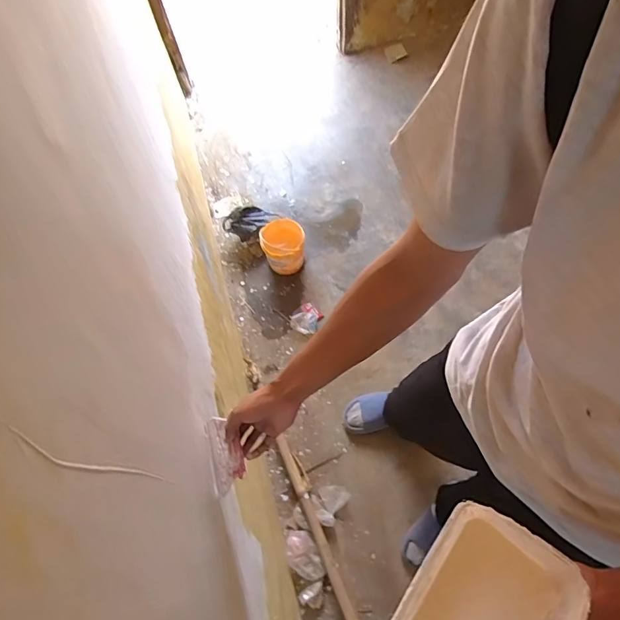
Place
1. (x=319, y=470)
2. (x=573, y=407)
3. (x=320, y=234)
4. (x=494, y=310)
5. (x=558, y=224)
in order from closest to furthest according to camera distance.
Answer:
1. (x=558, y=224)
2. (x=573, y=407)
3. (x=494, y=310)
4. (x=319, y=470)
5. (x=320, y=234)

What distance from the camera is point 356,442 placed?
1.340m

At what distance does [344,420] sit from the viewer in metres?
1.348

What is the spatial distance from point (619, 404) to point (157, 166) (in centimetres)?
109.6

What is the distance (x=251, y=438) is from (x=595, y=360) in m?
0.495

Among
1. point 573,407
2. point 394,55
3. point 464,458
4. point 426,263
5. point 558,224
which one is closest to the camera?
point 558,224

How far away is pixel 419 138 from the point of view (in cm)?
34.7

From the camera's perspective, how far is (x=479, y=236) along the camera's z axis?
0.349 meters

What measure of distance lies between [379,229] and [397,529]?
106.0cm

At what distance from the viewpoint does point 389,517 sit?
1.270 m

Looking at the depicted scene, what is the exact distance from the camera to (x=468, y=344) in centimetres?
55.1

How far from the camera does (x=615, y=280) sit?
0.249 meters

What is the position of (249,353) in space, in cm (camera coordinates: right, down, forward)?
(-21.0, 15.2, 146.7)

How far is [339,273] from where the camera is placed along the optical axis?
1588 millimetres

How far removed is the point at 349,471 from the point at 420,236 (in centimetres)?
106.7

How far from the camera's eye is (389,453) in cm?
133.2

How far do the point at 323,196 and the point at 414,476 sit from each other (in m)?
1.079

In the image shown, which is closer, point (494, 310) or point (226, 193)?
point (494, 310)

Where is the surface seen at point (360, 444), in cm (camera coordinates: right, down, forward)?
(15.9, 42.8, 134.0)

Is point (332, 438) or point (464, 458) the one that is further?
point (332, 438)

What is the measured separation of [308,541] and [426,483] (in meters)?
0.401

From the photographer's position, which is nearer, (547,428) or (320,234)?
(547,428)

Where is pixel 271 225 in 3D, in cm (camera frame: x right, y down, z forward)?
(-13.9, -30.4, 152.2)
